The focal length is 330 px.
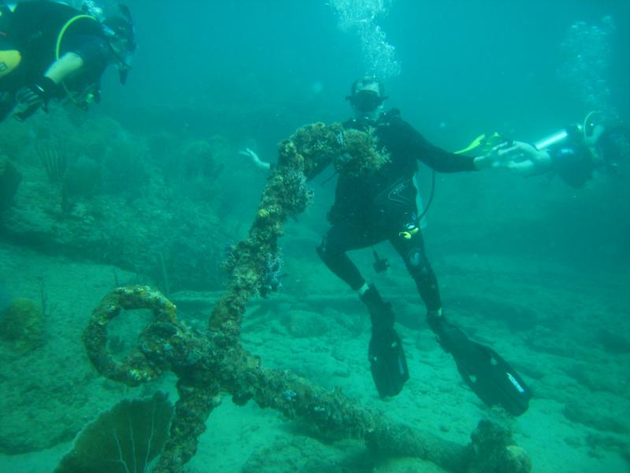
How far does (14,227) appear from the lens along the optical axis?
606 centimetres

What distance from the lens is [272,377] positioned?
7.72 feet

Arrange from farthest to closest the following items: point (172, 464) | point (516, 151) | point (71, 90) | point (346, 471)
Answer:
1. point (71, 90)
2. point (516, 151)
3. point (346, 471)
4. point (172, 464)

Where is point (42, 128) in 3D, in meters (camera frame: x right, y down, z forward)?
(-10.64, -4.24, 13.05)

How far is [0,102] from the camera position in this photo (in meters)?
4.84

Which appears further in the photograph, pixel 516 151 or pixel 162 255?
pixel 162 255

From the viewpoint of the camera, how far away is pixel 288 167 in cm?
296

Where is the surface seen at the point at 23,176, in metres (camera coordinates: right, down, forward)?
(-7.01, -1.45, 8.02)

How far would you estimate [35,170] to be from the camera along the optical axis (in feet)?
28.6

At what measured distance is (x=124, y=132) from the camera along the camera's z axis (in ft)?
61.2

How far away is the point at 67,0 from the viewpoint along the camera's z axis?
13922mm

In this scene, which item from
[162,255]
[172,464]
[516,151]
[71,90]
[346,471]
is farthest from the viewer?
[162,255]

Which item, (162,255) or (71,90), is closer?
(71,90)

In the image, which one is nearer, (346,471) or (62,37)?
(346,471)

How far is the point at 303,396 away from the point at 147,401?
1187 millimetres

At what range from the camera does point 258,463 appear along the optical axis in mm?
3393

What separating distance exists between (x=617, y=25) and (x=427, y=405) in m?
73.3

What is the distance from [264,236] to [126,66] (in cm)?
531

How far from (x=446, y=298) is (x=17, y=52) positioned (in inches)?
421

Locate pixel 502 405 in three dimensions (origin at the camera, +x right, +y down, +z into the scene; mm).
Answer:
(2354, 2117, 4184)

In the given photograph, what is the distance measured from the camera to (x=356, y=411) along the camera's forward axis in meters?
2.94

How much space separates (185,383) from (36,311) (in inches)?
151

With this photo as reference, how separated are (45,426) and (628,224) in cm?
2298
